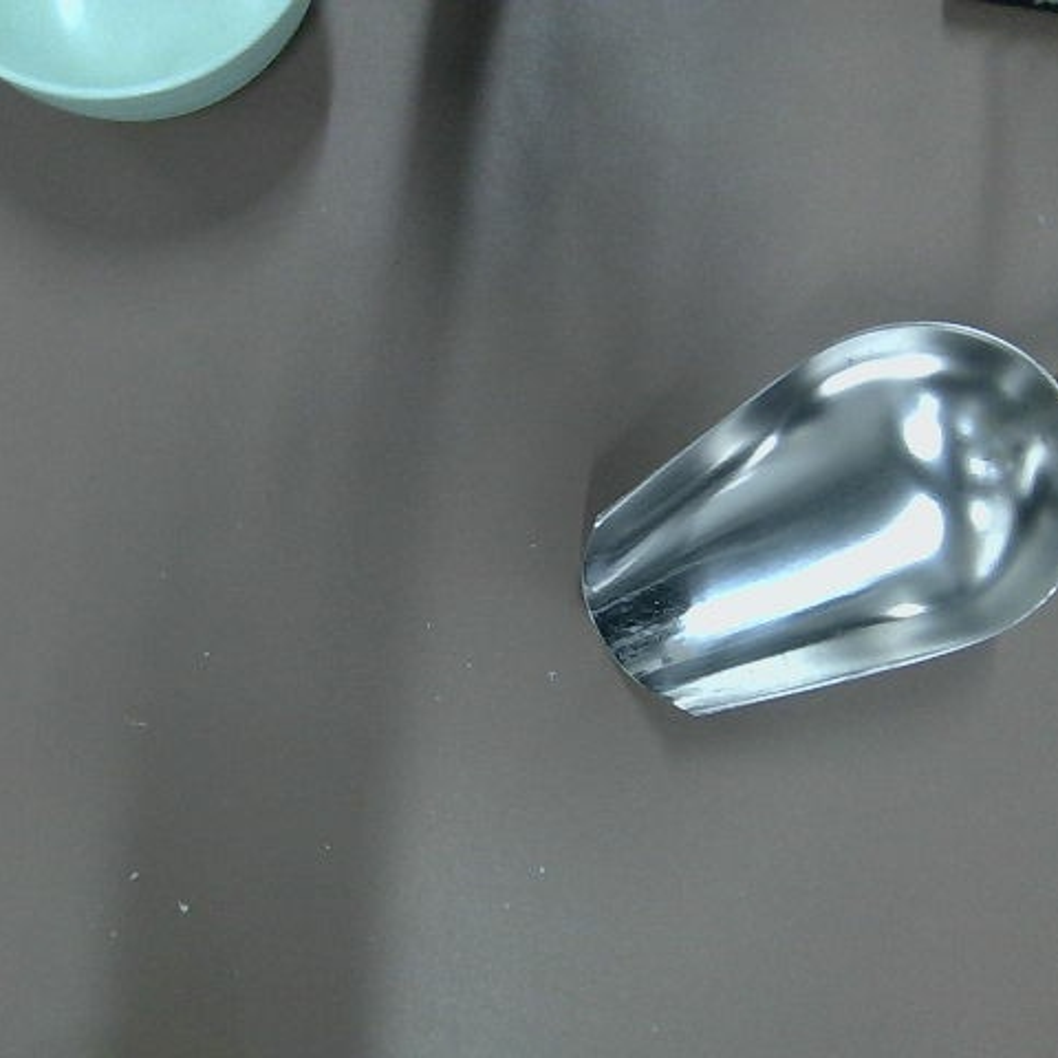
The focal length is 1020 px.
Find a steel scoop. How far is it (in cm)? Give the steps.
Pixel: (889, 508)
Endpoints: (822, 352), (903, 661)
Size in pixels = √((903 - 822)² + (661 - 352)²) = 319 px
True size ≈ 9.7 cm
Distance from the camera = focal length × true size / size in pixels = 1020 × 9.7 / 319 = 31.0 cm
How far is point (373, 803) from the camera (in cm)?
33.6
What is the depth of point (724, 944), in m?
0.330
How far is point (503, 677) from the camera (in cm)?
33.8
